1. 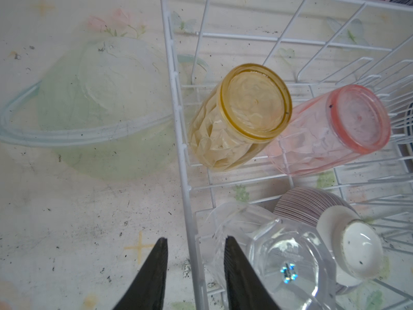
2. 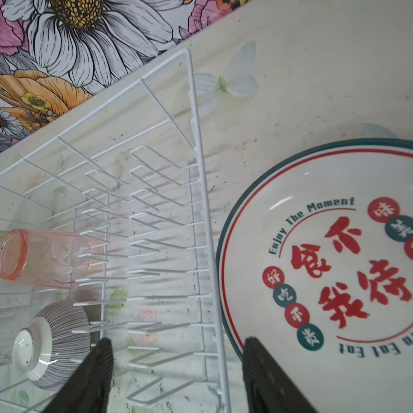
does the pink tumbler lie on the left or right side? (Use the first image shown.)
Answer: right
